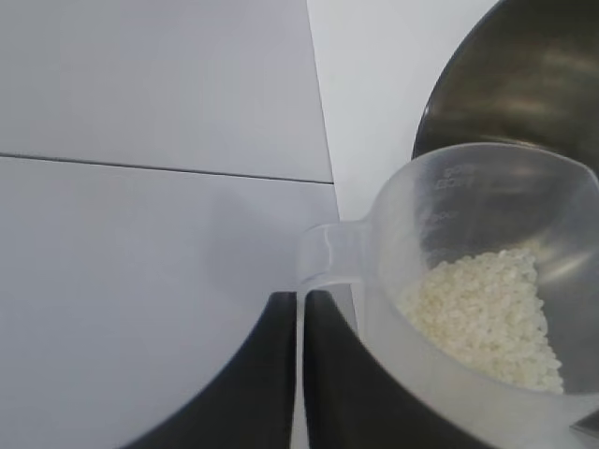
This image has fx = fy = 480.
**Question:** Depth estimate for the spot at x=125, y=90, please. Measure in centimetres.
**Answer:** roughly 45.5 centimetres

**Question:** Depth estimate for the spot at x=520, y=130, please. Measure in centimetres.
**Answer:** roughly 31.6 centimetres

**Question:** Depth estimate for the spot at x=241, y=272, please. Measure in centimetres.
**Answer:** roughly 46.7 centimetres

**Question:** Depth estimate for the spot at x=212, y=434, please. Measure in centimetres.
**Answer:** roughly 6.3 centimetres

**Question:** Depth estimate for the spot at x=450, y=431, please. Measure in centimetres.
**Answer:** roughly 6.5 centimetres

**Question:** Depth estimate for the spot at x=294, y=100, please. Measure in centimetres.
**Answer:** roughly 58.8 centimetres

